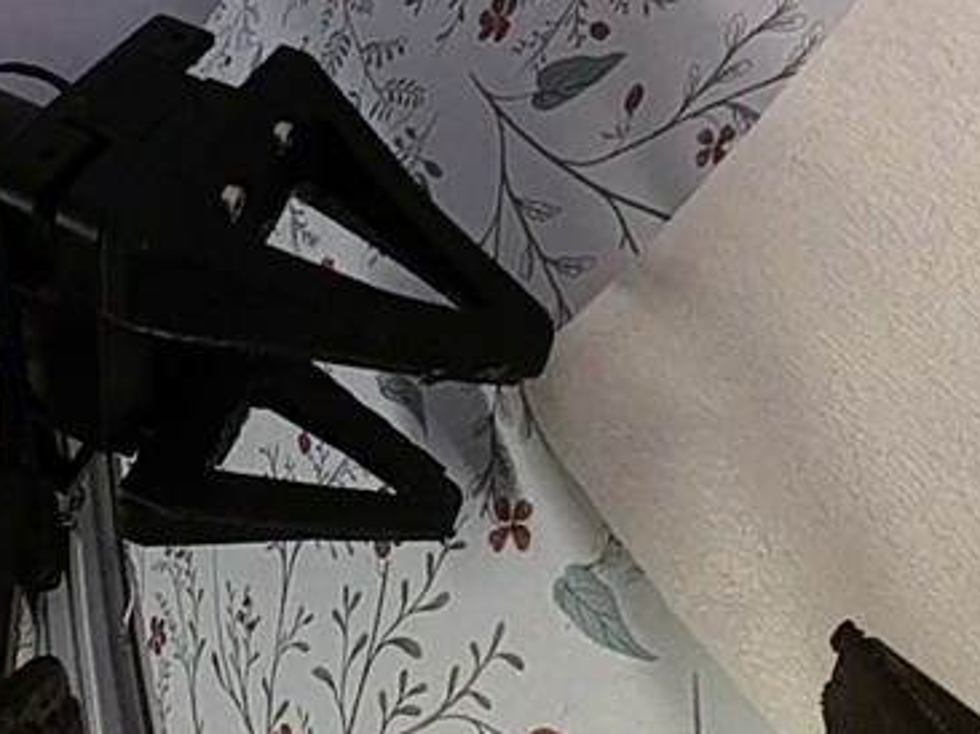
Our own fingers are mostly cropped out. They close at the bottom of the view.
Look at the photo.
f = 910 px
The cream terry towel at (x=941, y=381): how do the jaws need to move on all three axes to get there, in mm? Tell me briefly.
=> 85 millimeters to the right, 5 millimeters up and 55 millimeters forward.
